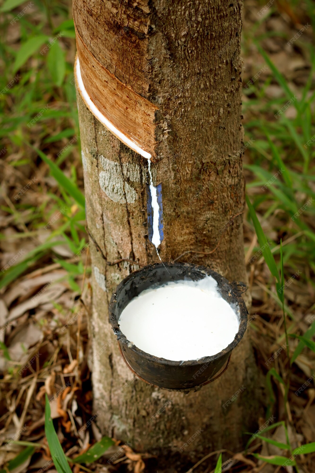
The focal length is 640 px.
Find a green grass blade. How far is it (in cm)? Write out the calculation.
Location: (263, 242)
Endpoints: (246, 196), (279, 285)
Apparent span = √((279 - 246)² + (285 - 196)²) = 95 px
True span ≈ 10.5 cm
Depth = focal length · true span / apparent span = 640 · 10.5 / 95 = 70.7 cm
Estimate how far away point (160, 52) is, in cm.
57.9
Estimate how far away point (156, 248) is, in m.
0.68
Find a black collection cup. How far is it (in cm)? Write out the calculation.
Location: (163, 365)
Endpoints: (162, 264), (185, 389)
Apparent span = √((185 - 162)² + (389 - 264)²) = 127 px
True span ≈ 12.5 cm
Depth = focal length · true span / apparent span = 640 · 12.5 / 127 = 63.0 cm
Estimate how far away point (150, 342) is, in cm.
64.4
